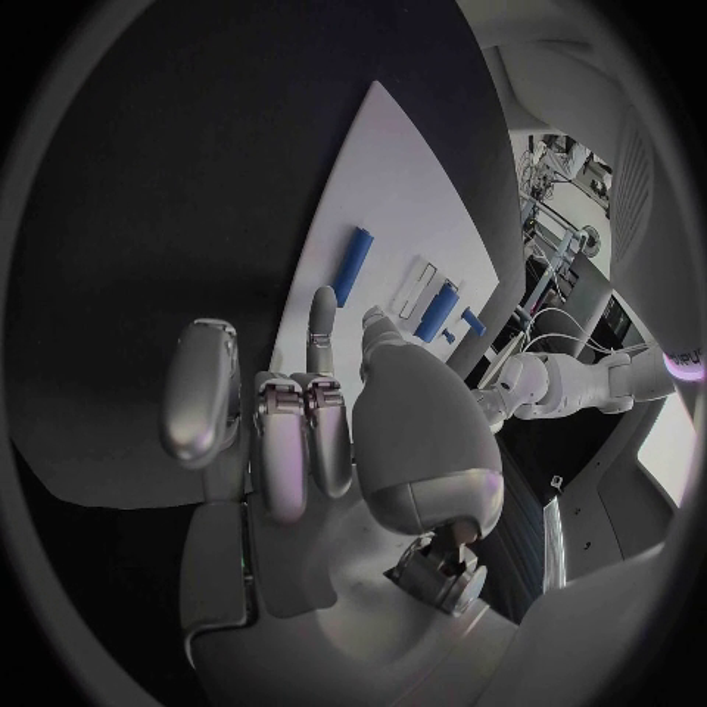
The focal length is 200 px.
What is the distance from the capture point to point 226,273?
11.0 centimetres

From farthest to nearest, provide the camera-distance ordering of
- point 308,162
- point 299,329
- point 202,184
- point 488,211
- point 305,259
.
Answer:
point 488,211 → point 299,329 → point 305,259 → point 308,162 → point 202,184

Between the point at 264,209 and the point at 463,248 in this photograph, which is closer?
the point at 264,209

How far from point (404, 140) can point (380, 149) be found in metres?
0.022

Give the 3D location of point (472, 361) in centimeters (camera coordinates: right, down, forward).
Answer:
(40.5, 2.2, 57.8)

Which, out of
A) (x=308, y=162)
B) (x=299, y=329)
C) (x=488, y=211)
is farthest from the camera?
(x=488, y=211)

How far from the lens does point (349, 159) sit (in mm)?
103

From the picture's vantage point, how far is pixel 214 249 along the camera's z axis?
9.8 centimetres

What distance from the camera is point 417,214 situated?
0.500 ft

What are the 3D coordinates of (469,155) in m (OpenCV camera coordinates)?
(0.118, -0.156, 0.136)

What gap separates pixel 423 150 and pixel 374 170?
0.048 meters

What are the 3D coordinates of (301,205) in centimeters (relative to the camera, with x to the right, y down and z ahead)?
(-3.1, -7.6, 11.1)

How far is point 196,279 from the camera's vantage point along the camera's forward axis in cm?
10.1

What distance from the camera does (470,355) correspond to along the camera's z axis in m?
0.525

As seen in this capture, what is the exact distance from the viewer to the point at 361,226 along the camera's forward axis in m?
0.136

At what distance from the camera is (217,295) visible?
0.114m

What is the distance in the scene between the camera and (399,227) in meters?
0.152

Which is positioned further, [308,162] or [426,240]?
[426,240]

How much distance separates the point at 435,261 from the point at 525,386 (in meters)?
0.281

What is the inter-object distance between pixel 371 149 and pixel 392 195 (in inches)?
1.36

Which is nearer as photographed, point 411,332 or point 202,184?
point 202,184

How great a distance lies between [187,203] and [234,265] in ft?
0.144

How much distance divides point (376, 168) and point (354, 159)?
1.9 cm
